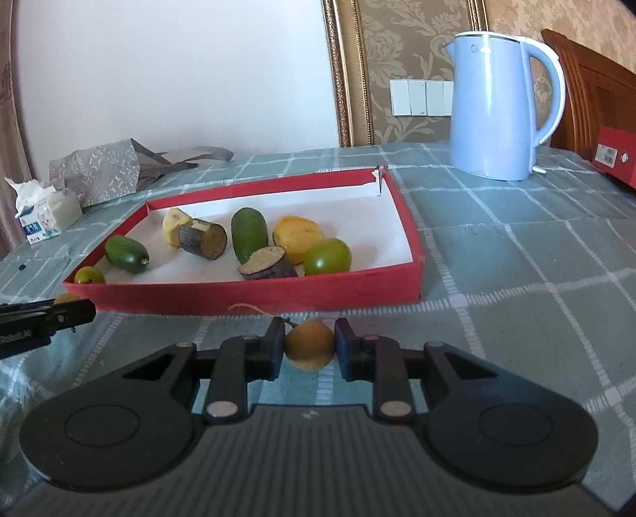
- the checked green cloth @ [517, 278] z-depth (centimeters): 19.1
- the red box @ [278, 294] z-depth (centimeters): 18.6
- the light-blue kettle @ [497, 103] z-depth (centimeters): 33.1
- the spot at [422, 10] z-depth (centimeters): 48.2
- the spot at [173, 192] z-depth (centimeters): 49.2
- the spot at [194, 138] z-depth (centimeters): 77.2
